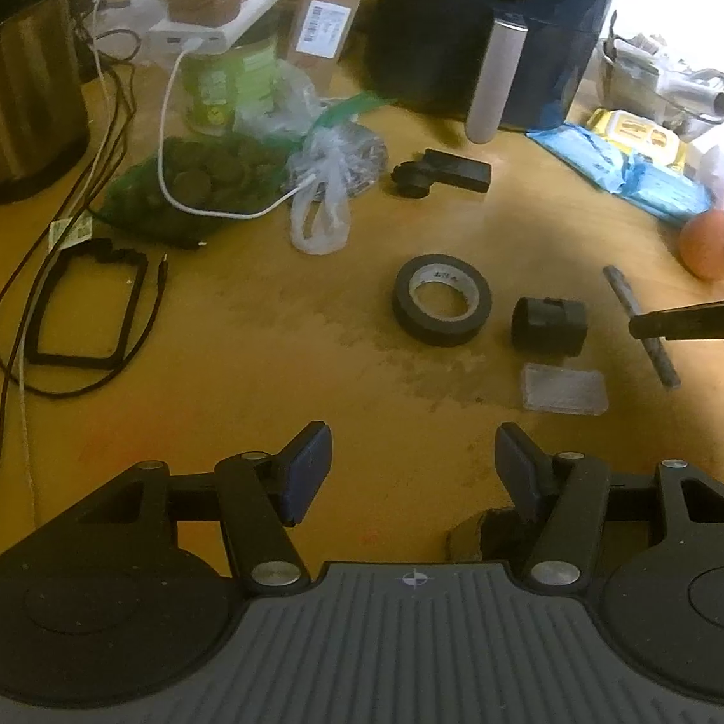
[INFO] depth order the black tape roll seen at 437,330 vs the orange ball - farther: The orange ball
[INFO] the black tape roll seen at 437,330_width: 2.8 in
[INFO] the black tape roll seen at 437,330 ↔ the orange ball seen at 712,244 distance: 12.7 in
